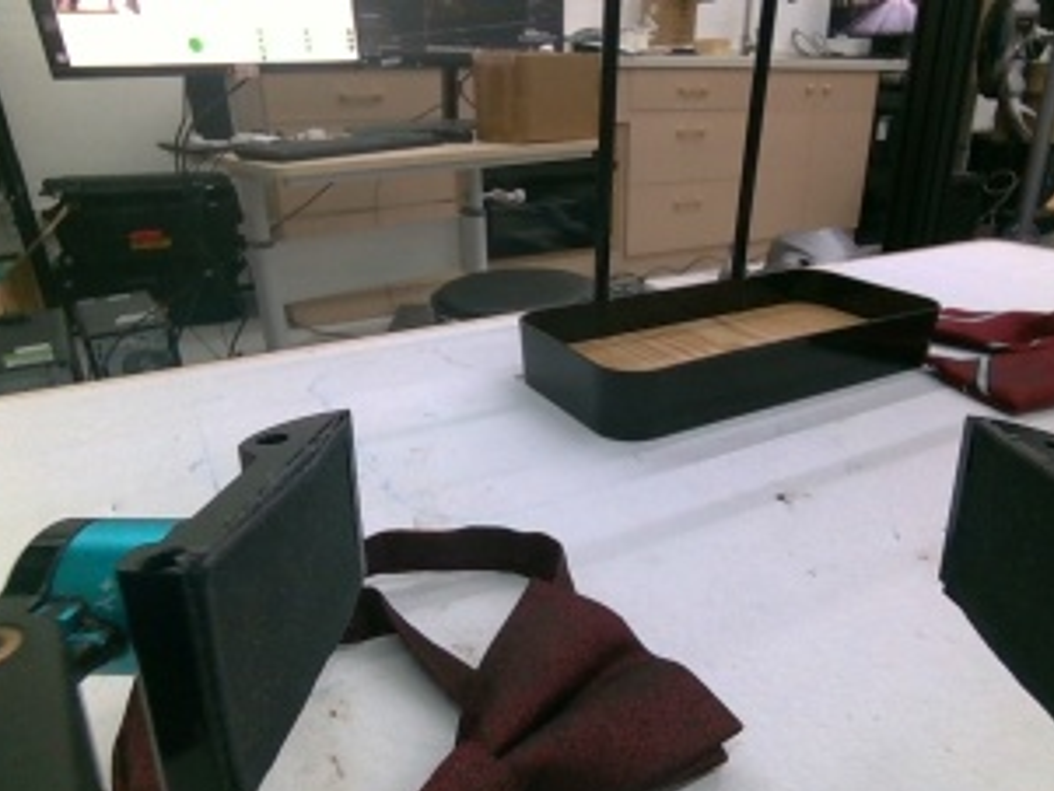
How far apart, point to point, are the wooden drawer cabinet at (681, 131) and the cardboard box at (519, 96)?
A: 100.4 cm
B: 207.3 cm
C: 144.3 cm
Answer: C
